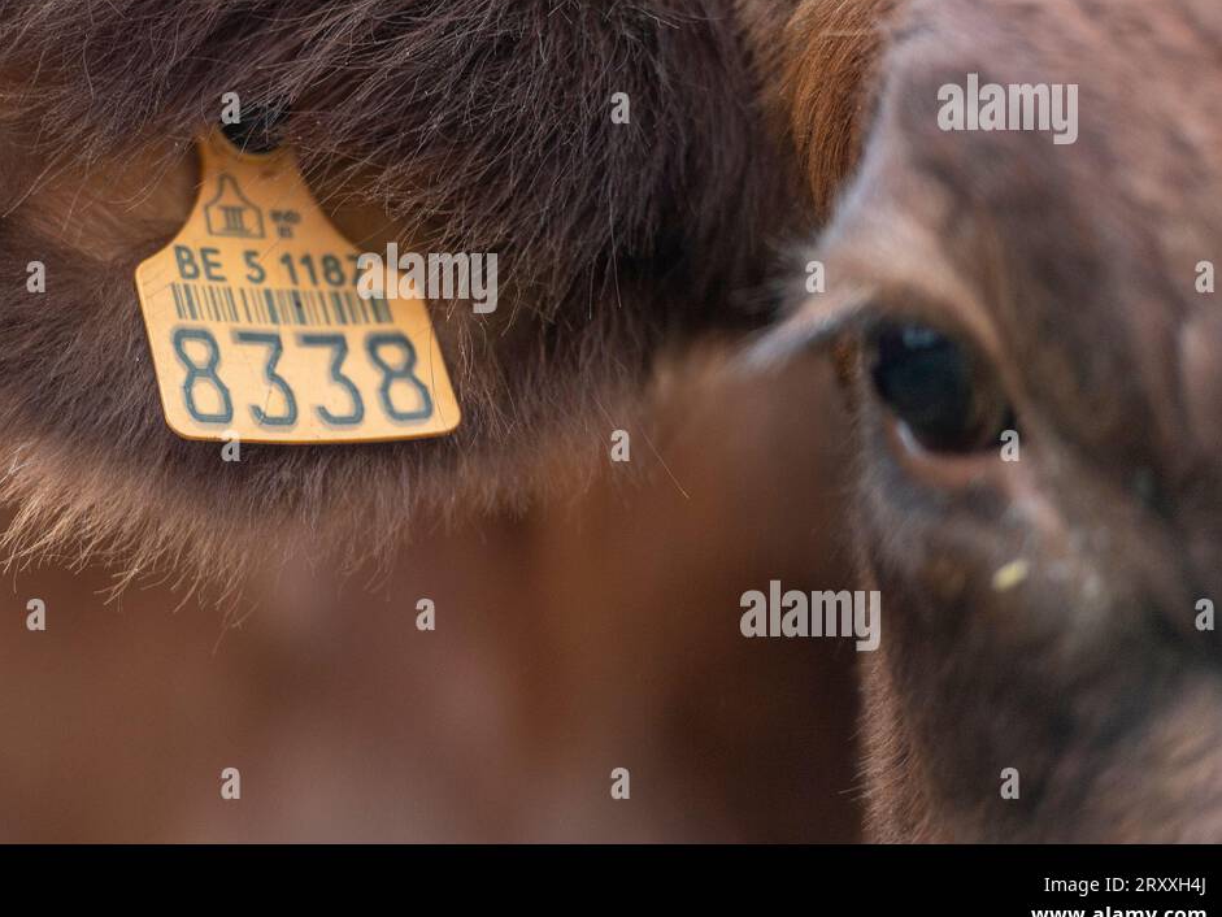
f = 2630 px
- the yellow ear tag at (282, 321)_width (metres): 0.060
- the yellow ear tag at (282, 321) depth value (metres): 0.488
